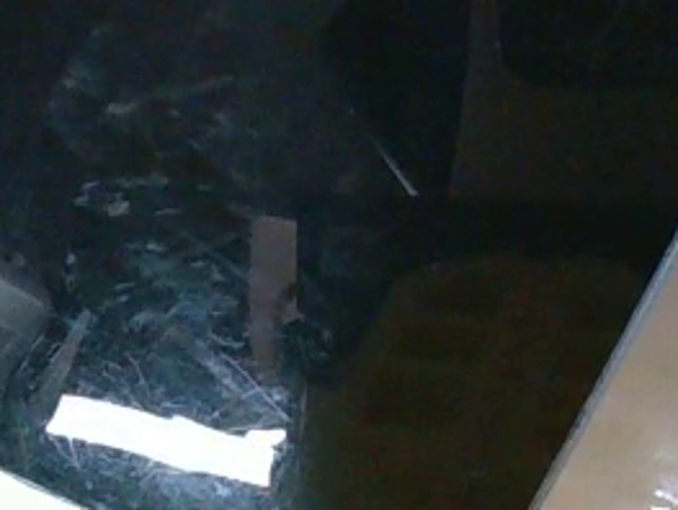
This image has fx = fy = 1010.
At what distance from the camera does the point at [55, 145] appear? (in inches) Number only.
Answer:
3.6
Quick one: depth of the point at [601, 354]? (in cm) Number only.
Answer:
9.0
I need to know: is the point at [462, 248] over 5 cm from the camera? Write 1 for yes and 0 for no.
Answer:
1
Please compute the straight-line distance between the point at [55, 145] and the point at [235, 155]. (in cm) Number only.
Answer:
1.7
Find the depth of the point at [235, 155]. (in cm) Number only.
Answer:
8.9
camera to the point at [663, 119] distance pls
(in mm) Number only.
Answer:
82
